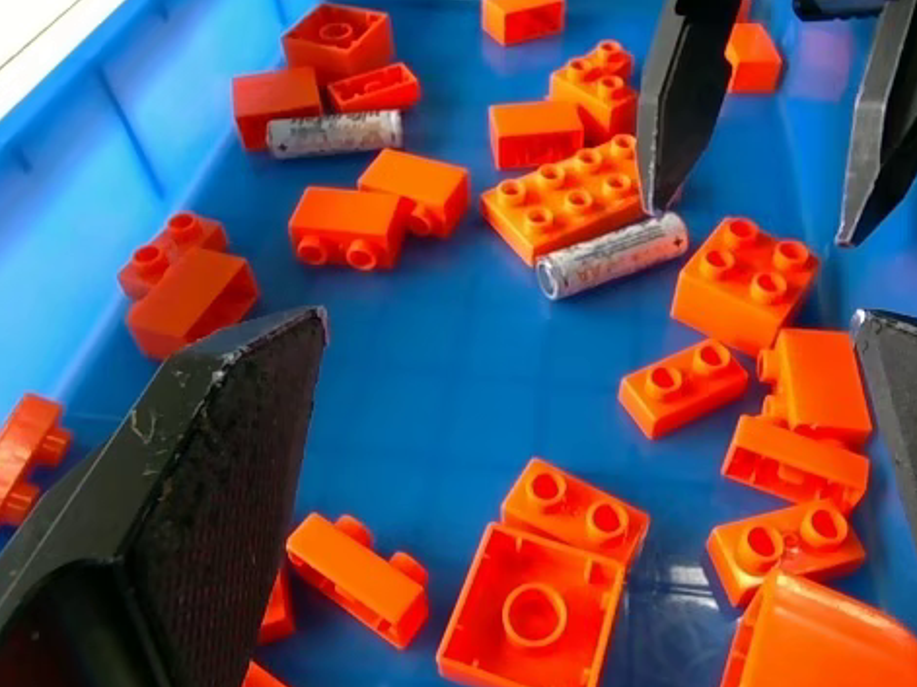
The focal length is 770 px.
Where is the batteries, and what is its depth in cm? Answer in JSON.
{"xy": [614, 253], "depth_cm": 22.7}
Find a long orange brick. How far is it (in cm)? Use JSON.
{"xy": [565, 195], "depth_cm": 24.4}
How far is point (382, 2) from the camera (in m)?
0.356
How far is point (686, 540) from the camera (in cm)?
17.6
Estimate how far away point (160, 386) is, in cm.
6.9
